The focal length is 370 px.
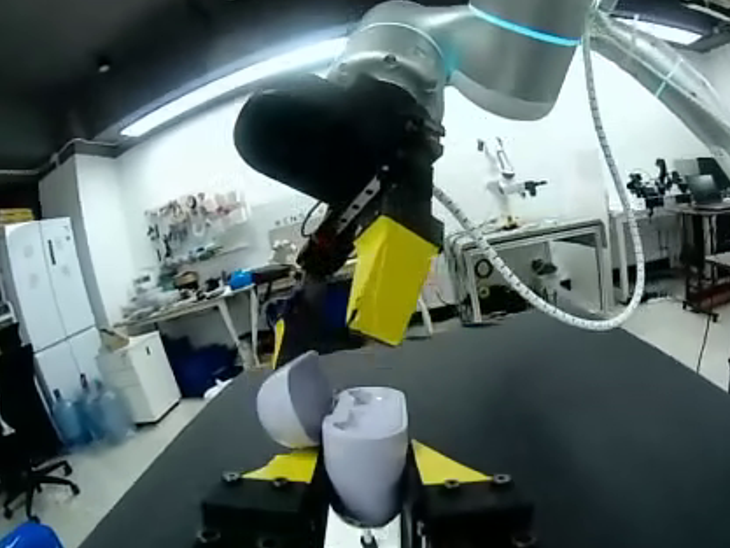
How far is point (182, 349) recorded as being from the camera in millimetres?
3064

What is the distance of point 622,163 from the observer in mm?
2609

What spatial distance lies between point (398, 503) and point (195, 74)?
11.305ft

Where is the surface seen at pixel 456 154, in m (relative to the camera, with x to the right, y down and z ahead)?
(0.735, -0.983, 2.856)

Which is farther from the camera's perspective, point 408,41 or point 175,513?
point 175,513

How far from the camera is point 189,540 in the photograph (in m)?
0.247

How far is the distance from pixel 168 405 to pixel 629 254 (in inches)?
164.82

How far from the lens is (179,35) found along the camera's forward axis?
8.319 ft

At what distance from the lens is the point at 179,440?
0.456 metres

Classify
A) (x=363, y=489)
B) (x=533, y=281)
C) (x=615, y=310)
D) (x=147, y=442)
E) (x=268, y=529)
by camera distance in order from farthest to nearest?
(x=533, y=281) → (x=615, y=310) → (x=147, y=442) → (x=363, y=489) → (x=268, y=529)

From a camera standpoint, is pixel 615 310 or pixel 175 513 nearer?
pixel 175 513

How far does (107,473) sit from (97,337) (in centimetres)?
158.7

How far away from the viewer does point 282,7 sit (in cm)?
247.5

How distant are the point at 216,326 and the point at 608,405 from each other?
3.221 m

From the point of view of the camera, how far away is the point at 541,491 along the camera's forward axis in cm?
23.0

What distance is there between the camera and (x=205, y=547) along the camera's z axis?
59 millimetres

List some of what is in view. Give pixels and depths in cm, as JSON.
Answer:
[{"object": "case", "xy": [366, 452], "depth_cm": 9.1}]

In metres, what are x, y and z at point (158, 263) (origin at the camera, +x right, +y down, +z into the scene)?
(-2.098, -0.144, 3.347)
